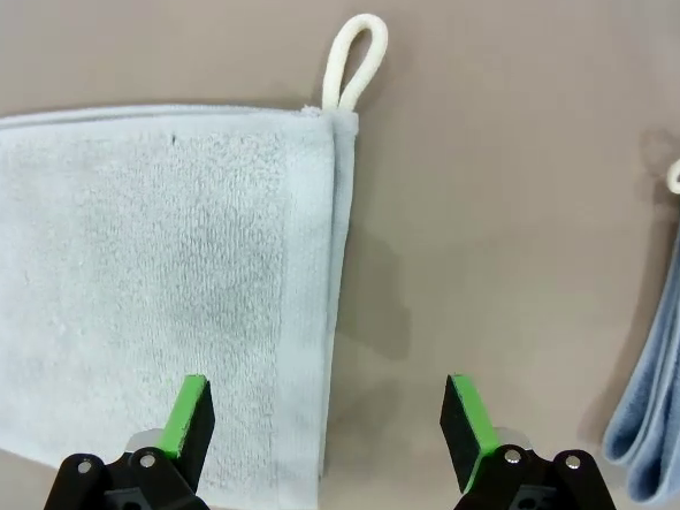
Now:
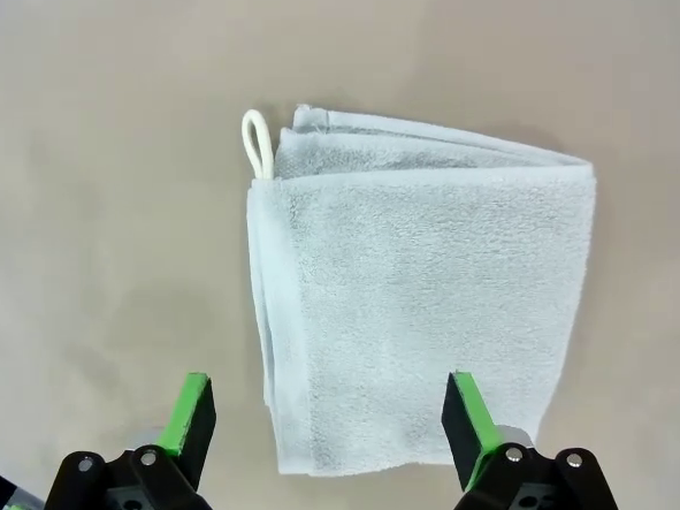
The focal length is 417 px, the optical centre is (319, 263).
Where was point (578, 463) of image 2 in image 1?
on the gripper
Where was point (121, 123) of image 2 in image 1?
out of view
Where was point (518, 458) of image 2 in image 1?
on the gripper
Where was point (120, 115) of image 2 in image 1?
out of view
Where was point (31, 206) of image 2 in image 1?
out of view
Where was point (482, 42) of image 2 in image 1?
[42, 17]
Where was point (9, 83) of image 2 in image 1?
out of view
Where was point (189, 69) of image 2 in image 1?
out of view
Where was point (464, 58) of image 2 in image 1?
[25, 43]
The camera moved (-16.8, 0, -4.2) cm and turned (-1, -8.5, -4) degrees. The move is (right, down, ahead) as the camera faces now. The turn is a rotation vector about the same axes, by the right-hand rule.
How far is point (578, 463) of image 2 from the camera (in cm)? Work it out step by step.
Same point in image 1: it moves with the camera, so can't triangulate
Depth by eye ≈ 7.9 cm
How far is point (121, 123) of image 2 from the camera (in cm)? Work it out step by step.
Same point in image 1: out of view, so can't triangulate
Depth by eye ≈ 22.4 cm
